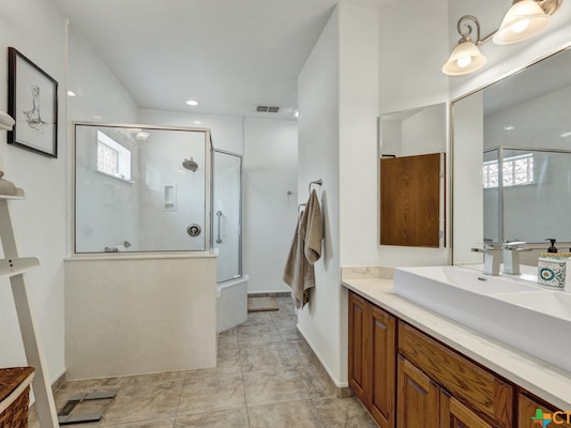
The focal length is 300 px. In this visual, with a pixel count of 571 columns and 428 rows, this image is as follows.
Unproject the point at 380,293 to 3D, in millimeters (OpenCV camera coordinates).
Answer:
(548, 460, 1724)

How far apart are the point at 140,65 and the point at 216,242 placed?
2.14 m

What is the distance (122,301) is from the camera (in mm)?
2385

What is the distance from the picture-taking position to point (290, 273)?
112 inches

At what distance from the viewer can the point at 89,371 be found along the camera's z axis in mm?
2326

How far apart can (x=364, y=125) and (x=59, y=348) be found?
2756 mm

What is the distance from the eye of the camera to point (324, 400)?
2033mm

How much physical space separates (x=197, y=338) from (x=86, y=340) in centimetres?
83

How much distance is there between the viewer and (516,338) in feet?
3.20

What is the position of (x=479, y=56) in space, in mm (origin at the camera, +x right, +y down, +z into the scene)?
(1034, -843, 1595)

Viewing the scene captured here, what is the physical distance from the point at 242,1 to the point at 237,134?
2.49 m

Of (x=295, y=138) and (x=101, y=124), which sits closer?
(x=101, y=124)

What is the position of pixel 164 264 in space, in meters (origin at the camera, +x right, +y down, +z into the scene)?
(-0.99, 0.42, 2.45)

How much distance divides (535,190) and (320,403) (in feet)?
5.80

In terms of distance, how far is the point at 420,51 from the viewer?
2021mm

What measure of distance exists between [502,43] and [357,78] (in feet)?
2.87

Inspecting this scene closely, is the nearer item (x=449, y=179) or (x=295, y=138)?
(x=449, y=179)

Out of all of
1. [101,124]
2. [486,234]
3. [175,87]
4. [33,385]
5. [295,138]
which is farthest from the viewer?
[295,138]

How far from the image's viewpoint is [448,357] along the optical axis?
1110mm

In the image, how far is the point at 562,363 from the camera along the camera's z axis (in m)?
0.84

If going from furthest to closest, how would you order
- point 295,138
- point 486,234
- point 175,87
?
point 295,138 > point 175,87 > point 486,234

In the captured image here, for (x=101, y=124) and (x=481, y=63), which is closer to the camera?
(x=481, y=63)

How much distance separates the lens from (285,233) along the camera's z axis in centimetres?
465
